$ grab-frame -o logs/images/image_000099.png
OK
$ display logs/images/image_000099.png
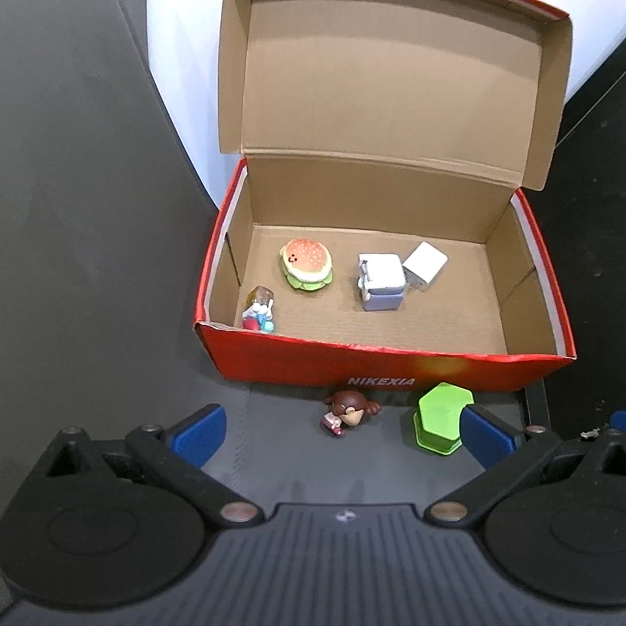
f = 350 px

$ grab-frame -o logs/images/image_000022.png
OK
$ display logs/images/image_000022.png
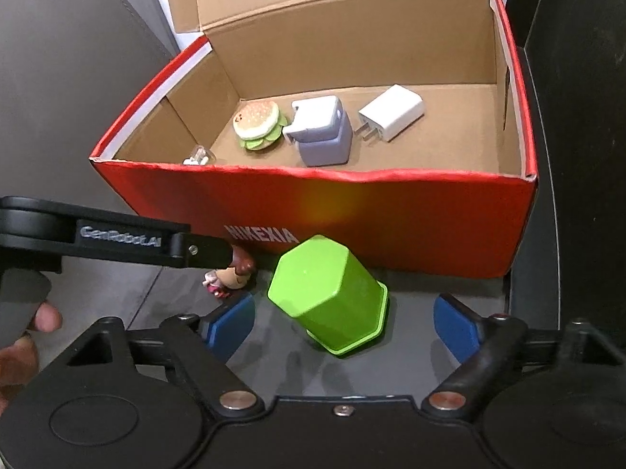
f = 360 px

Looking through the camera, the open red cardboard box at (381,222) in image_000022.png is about 0.170 m away.
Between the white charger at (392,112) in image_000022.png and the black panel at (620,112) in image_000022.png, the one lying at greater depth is the white charger.
